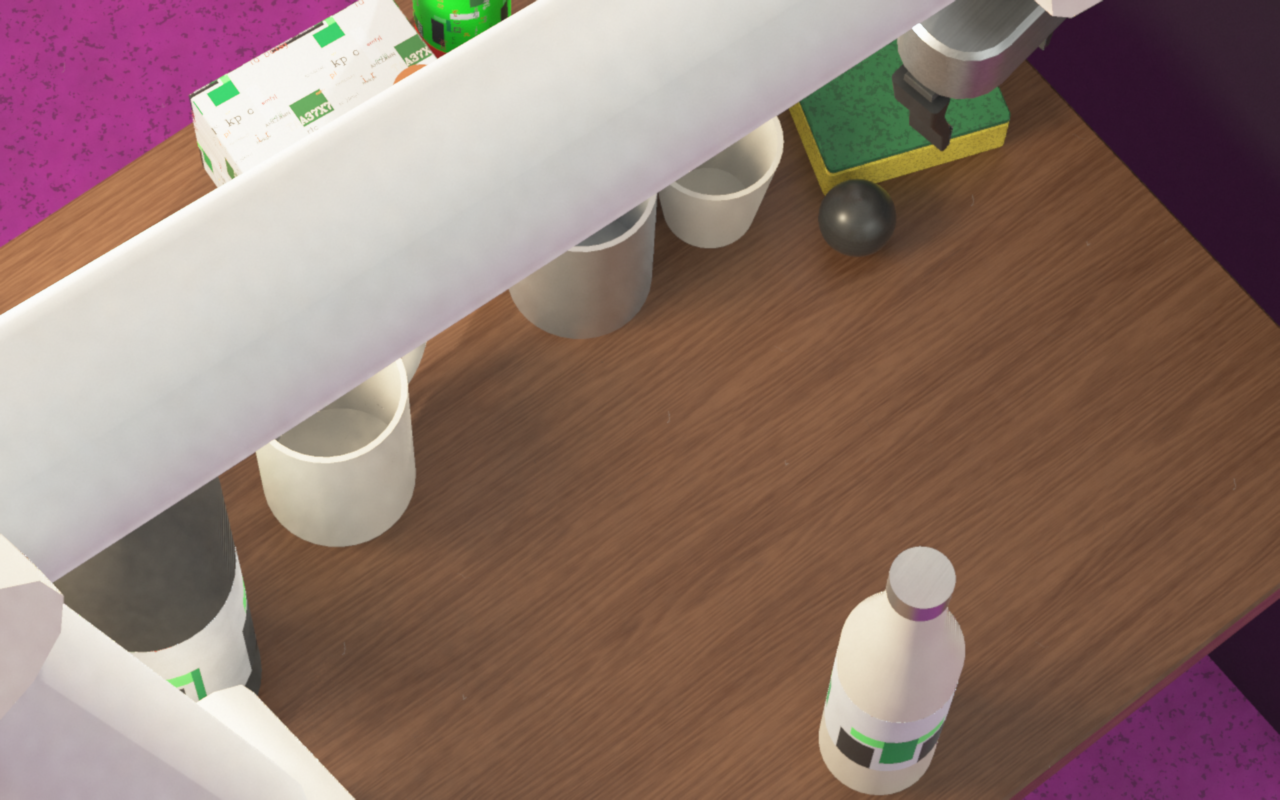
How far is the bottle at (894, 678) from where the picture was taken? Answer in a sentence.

Relative to the camera, the bottle at (894, 678) sits at a depth of 1.57 meters.

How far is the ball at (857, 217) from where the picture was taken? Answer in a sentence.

Relative to the camera, the ball at (857, 217) sits at a depth of 1.80 meters.

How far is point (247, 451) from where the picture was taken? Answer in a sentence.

Relative to the camera, point (247, 451) sits at a depth of 1.09 meters.

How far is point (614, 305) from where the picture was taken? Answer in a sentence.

Relative to the camera, point (614, 305) sits at a depth of 1.79 meters.

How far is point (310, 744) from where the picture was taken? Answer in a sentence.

Relative to the camera, point (310, 744) sits at a depth of 1.71 meters.

